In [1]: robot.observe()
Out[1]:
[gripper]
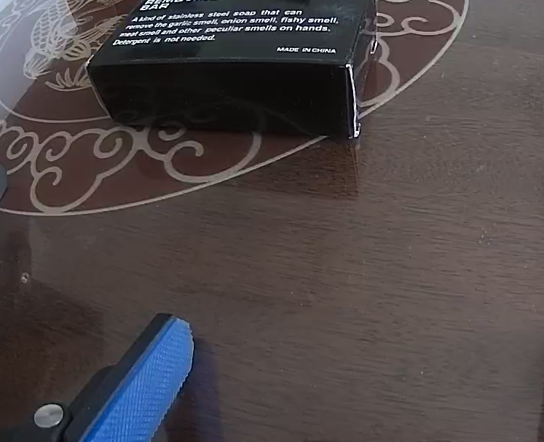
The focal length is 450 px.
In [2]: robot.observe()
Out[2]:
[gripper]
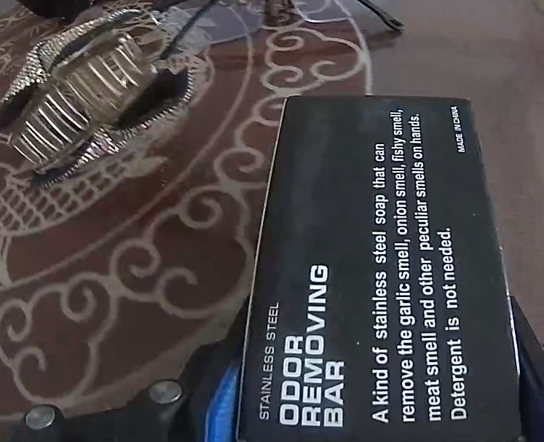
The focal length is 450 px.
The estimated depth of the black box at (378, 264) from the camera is 9.9cm.
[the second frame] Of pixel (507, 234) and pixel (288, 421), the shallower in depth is pixel (288, 421).
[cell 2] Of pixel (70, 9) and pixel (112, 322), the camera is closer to pixel (112, 322).
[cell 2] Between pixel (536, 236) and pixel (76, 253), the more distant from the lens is pixel (76, 253).
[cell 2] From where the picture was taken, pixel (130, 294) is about 13.9cm away.
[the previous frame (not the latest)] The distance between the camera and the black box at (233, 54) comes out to 13.8cm.
